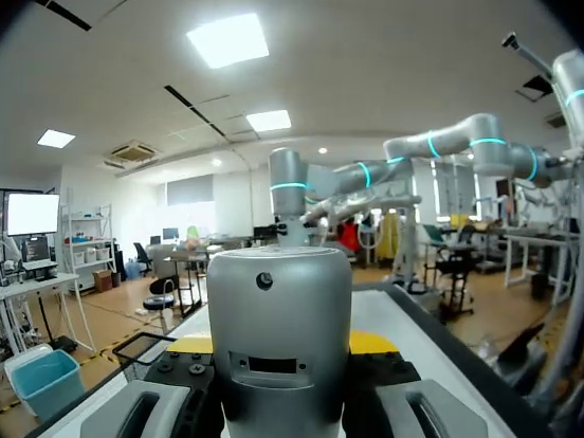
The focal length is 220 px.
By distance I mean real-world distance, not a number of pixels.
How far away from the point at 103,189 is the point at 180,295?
381.4 cm

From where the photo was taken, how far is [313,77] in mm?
2206

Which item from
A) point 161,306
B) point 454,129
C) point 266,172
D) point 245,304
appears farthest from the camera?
point 266,172

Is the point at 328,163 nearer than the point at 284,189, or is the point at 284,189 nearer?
the point at 284,189

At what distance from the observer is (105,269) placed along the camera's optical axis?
137.14 inches

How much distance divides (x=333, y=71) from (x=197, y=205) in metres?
4.179

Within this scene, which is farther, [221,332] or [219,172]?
[219,172]

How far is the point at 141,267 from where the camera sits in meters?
4.347

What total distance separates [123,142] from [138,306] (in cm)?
268.2

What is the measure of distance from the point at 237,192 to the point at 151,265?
107.99 inches

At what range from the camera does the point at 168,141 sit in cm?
336.9

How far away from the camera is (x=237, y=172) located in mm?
5032

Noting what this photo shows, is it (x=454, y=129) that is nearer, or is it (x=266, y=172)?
(x=454, y=129)

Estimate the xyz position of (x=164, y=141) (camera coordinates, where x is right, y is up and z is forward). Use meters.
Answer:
(-2.217, 1.414, 3.323)

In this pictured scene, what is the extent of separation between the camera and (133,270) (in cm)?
413.5

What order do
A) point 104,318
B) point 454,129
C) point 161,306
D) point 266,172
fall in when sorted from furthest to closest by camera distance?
point 266,172, point 104,318, point 161,306, point 454,129

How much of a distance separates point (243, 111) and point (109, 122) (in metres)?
1.996

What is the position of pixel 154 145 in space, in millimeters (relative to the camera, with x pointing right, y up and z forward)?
(-2477, 1397, 3394)

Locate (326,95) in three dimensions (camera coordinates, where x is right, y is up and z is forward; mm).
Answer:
(458, 1641, 2630)

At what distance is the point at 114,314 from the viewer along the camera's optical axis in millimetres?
2058

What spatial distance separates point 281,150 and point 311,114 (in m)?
2.965

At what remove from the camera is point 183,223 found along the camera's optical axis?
16.214 ft

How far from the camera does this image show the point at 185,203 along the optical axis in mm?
4982
